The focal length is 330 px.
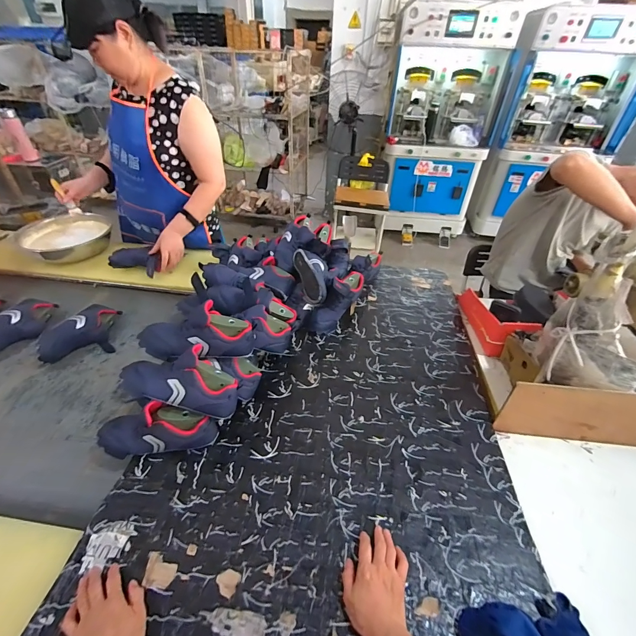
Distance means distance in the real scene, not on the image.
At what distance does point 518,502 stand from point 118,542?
74.9cm

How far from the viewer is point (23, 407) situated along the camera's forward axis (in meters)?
0.874

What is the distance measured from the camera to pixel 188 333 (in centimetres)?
73.0

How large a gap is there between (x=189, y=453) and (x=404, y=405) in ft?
1.663

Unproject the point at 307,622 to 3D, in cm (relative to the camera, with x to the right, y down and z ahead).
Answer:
(-1.7, 46.4, 50.5)

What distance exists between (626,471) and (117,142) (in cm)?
173.6

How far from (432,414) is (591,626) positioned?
0.405 metres

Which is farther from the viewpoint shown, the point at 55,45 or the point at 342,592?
the point at 55,45

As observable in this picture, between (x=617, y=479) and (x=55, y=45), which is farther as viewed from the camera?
(x=55, y=45)

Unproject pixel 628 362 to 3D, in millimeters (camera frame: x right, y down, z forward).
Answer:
(615, 87, 657)

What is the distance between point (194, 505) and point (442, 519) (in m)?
0.469

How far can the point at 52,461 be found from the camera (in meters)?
0.757

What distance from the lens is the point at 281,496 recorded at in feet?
2.124

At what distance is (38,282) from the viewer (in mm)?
1297

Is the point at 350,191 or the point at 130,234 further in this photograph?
the point at 350,191

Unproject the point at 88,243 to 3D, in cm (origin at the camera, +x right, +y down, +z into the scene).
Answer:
(-91.1, -29.5, 131.9)

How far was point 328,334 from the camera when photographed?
101.5cm

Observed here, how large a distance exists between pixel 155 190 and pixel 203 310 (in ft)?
2.586

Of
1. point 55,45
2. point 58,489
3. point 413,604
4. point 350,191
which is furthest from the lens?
point 350,191

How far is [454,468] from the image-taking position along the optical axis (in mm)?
699

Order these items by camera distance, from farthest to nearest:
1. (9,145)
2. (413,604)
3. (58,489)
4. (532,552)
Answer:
(9,145) > (58,489) > (532,552) > (413,604)

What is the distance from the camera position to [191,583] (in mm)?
540

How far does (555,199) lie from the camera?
1.261 meters
